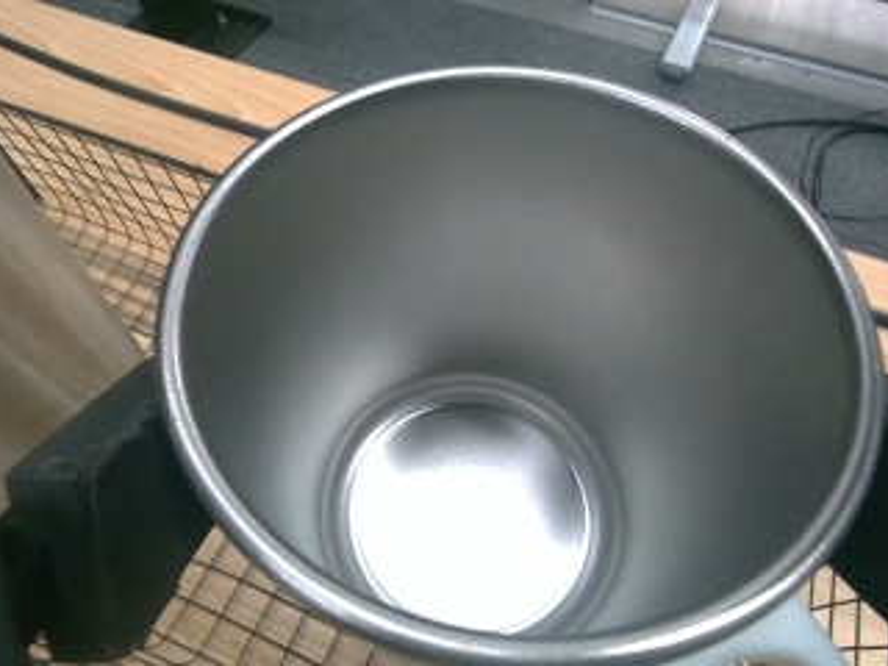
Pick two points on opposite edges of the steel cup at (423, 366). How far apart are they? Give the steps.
Physical size ≈ 8.2 cm
Edges: (159, 366), (881, 366)
Apparent size = 881 - 159 = 722 px
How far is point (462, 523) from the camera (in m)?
0.116
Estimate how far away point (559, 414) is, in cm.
12.6
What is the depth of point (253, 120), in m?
0.340
